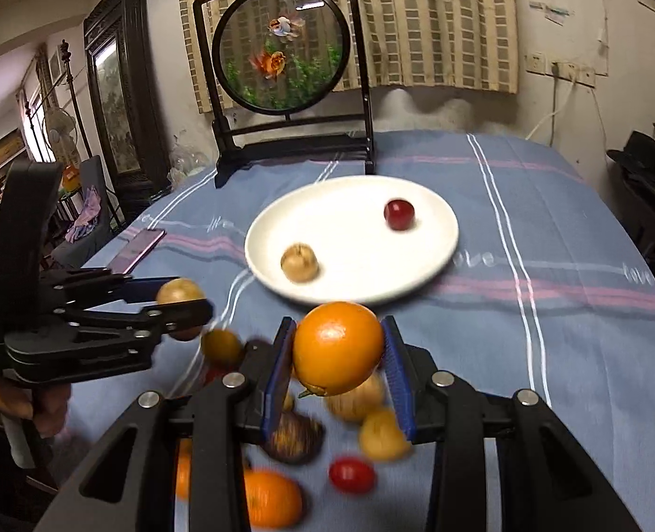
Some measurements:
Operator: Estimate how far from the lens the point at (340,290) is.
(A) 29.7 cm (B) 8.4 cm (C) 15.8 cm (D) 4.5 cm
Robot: A
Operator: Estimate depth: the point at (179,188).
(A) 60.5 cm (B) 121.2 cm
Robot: A
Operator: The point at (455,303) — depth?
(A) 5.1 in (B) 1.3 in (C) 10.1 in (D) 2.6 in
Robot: C
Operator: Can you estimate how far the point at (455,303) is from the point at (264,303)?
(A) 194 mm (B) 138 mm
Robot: A
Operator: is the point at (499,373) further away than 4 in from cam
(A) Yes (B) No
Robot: A
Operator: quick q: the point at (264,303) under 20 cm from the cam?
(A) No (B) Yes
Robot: A
